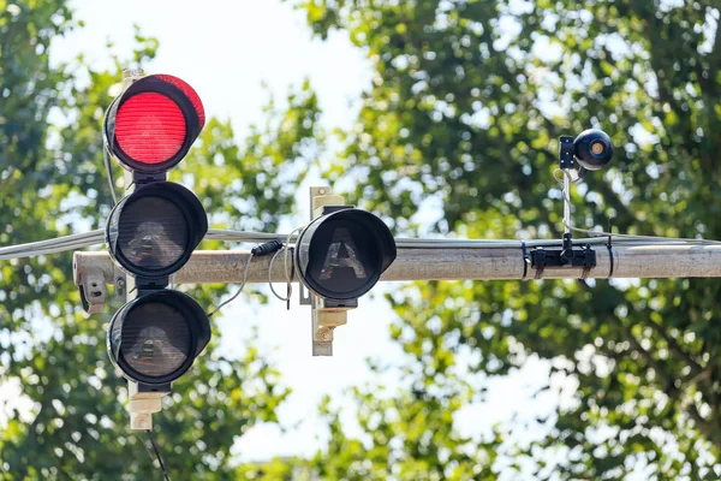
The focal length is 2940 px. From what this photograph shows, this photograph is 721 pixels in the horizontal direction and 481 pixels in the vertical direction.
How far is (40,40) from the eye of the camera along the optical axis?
117 ft

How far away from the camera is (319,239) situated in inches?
493

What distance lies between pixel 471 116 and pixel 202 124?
23.3 meters

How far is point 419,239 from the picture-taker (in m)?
14.1

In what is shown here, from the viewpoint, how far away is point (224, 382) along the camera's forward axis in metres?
37.6

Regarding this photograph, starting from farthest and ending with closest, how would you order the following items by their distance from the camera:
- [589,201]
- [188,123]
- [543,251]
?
[589,201] > [543,251] > [188,123]

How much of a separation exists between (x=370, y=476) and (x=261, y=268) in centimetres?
2725

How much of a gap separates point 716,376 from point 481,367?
3.54 meters

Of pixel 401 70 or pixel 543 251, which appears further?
pixel 401 70

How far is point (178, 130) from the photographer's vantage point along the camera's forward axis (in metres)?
12.3

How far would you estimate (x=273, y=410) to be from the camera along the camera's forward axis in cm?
3893

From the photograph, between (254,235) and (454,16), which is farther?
(454,16)

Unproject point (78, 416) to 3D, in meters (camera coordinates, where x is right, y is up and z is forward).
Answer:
(-3.25, -2.03, 33.88)

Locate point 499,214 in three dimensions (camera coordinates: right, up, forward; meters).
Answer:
(1.73, 0.32, 36.71)

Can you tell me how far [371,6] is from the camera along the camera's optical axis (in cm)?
3674

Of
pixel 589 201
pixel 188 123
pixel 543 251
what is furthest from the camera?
pixel 589 201

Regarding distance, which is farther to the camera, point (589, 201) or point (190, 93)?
point (589, 201)

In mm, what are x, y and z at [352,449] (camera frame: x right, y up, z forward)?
(-109, -2904, 40949)

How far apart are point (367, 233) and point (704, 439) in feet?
72.3

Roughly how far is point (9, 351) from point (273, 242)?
838 inches

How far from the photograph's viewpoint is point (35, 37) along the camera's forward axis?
35.7 m

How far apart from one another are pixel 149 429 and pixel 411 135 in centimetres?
2306

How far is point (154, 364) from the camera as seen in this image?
12210 mm
